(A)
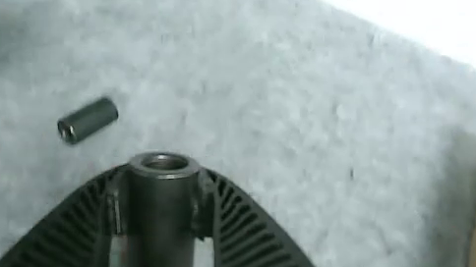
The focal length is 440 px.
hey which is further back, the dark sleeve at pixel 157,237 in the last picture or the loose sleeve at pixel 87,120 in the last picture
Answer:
the loose sleeve
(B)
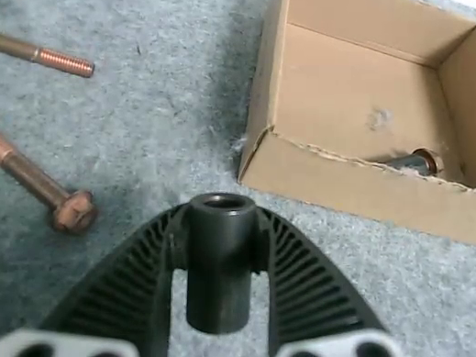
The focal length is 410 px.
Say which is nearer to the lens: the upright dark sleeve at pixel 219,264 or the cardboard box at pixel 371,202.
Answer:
the upright dark sleeve
